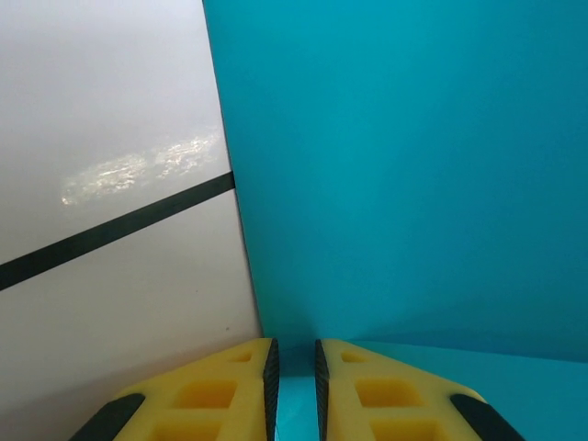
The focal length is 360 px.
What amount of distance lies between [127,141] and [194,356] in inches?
1.95

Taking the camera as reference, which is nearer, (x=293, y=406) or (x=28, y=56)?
(x=28, y=56)

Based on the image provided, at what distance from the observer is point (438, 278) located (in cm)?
10.2

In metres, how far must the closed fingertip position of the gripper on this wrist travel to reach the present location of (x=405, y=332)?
0.032

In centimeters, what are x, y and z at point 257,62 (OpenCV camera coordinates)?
(-0.8, -3.6, 8.2)

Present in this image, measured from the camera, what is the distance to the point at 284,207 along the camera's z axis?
0.299 ft

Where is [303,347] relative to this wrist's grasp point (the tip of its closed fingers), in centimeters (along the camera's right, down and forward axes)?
(0.2, 0.0, 0.5)

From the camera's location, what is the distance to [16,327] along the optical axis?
0.201 feet

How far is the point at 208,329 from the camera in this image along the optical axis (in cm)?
8.5

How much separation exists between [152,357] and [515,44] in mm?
116

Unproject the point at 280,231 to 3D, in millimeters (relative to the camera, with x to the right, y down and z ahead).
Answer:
(-3, 2, 92)

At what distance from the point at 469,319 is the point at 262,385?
0.068 m

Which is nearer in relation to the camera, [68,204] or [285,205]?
[68,204]

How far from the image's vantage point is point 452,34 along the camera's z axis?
3.57 inches

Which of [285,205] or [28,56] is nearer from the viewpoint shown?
[28,56]

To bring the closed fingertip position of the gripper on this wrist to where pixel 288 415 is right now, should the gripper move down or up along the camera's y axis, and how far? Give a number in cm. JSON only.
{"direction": "down", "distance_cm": 2.0}

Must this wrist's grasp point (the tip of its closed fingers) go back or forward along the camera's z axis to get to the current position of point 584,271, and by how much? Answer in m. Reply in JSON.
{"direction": "forward", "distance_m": 0.018}

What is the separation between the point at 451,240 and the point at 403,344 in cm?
3.2

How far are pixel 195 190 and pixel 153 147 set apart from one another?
0.50 inches

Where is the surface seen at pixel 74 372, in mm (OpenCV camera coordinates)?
(-41, 28, 68)

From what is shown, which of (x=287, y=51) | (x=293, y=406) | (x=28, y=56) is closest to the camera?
(x=28, y=56)

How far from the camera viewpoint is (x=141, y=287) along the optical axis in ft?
0.245

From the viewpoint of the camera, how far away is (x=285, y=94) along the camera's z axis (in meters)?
0.085

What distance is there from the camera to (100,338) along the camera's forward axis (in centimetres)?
7.0

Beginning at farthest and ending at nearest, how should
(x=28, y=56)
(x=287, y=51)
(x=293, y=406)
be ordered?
(x=293, y=406), (x=287, y=51), (x=28, y=56)

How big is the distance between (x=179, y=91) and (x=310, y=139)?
0.106 ft

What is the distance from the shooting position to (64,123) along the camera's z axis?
0.064 m
